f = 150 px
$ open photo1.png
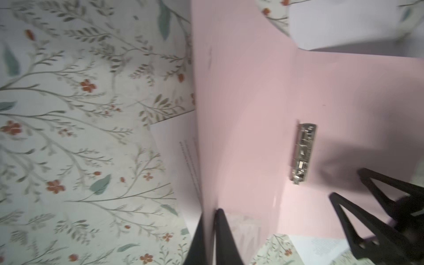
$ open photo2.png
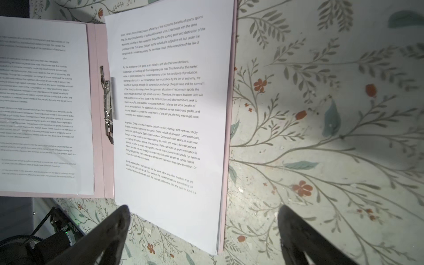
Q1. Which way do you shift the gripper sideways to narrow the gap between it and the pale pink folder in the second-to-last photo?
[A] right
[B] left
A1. A

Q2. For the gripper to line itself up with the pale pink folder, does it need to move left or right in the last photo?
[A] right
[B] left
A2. B

